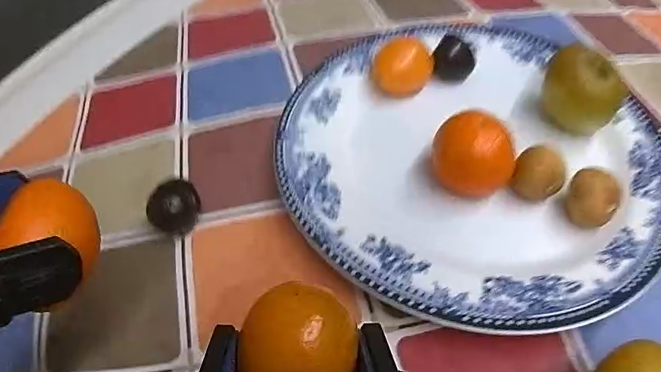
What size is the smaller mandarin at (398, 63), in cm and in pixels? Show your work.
Real size ≈ 3.3 cm
Edge pixels: (381, 46), (422, 87)
Size in the image = √((422 − 381)² + (87 − 46)²) = 58 px
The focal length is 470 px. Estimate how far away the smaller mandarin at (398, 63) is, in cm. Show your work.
Distance = focal length × real size ÷ size in the image = 470 × 3.3 ÷ 58 = 26.7 cm
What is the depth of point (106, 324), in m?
0.197
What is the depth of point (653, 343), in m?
0.118
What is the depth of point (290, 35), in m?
0.330
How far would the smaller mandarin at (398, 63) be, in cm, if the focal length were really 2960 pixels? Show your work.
Distance = focal length × real size ÷ size in the image = 2960 × 3.3 ÷ 58 = 168.4 cm
